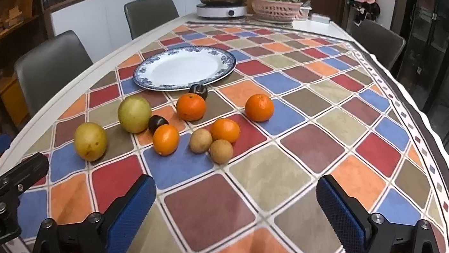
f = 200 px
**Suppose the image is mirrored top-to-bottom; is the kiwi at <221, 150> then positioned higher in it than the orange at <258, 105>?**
Yes.

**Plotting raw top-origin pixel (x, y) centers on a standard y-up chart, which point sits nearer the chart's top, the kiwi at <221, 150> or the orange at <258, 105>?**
The kiwi.

